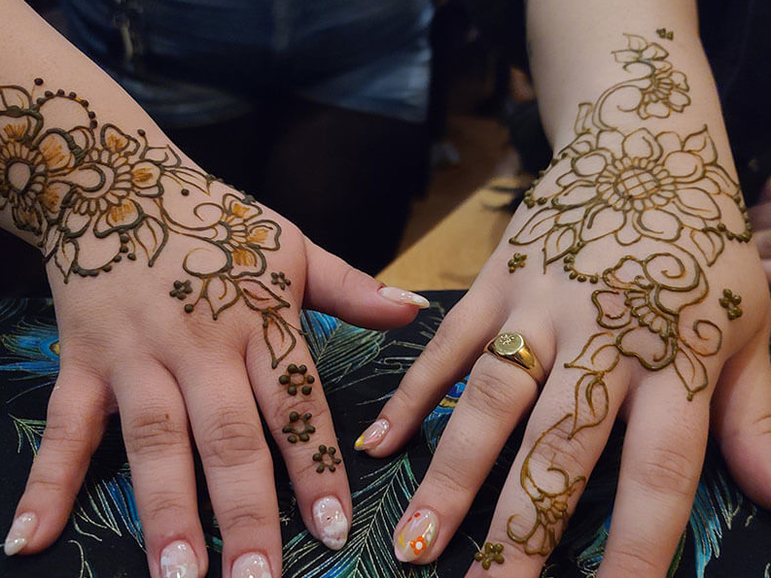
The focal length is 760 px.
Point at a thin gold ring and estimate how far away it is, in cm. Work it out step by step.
Pixel: (516, 354)
Edge pixels: (493, 337), (543, 375)
Size in pixels = √((543 - 493)² + (375 - 337)²) = 63 px
Real size ≈ 1.9 cm
Depth = focal length × real size / size in pixels = 760 × 1.9 / 63 = 22.9 cm
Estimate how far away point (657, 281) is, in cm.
23.9
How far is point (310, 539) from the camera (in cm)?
21.7
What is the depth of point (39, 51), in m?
0.25
